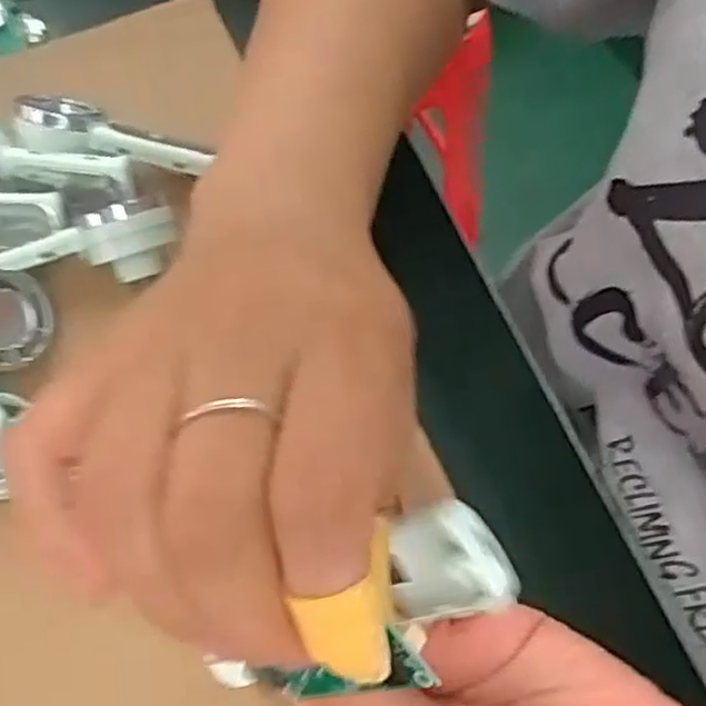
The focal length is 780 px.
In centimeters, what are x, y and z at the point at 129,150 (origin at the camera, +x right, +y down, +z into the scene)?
(-9.8, -8.7, 33.8)

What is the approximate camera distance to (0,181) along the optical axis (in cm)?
33.5

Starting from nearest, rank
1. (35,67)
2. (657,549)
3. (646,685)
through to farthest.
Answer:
(646,685) < (657,549) < (35,67)

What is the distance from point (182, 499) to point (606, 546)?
0.216 m

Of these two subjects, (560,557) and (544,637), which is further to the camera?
(560,557)

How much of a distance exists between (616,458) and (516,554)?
0.051 m

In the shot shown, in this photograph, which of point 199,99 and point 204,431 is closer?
point 204,431

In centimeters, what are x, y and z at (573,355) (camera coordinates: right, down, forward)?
(8.3, 0.2, 31.3)

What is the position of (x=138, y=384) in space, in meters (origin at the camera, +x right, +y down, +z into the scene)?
(-0.041, 0.006, 0.142)

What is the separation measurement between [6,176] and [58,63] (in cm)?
10.0

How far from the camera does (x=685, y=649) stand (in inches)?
11.09

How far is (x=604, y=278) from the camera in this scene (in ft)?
0.866

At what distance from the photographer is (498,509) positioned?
0.997 ft

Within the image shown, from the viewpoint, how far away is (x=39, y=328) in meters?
0.298

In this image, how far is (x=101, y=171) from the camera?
0.331 metres

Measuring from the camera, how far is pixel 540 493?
30.9 cm

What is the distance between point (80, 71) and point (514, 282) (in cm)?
24.6

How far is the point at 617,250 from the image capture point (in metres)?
0.250

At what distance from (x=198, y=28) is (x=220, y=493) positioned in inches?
13.59

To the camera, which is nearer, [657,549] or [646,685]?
[646,685]

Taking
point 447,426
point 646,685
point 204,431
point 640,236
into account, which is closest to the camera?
point 204,431

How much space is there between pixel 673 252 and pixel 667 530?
0.360 feet

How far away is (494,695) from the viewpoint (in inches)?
8.24
